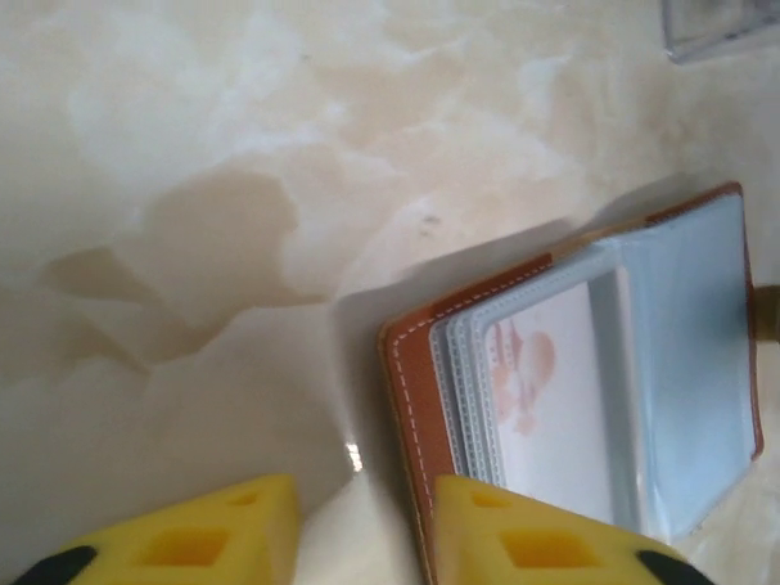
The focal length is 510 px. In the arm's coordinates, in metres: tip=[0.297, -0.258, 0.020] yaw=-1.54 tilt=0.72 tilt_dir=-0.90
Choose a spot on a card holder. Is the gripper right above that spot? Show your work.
Card holder: at (684, 347)
Where the gripper would land: (339, 482)
Gap right in the picture ≈ 0.105 m
Gap up in the picture ≈ 0.022 m
Picture right, in the arm's axes = (cos(yaw), sin(yaw)) = (cos(-1.54), sin(-1.54)) = (0.031, -1.000)
Picture up, in the arm's axes = (-sin(yaw), cos(yaw)) = (1.000, 0.031)
Move = gap right · picture right + gap up · picture up = 0.105 · (0.031, -1.000) + 0.022 · (1.000, 0.031) = (0.025, -0.104) m
Goal = tip + move = (0.297, -0.258) + (0.025, -0.104) = (0.322, -0.362) m
Distance to move = √(0.025² + (-0.104)²) = 0.107 m
Lined up (within 0.02 m)? 0.107 ≥ 0.02, so no
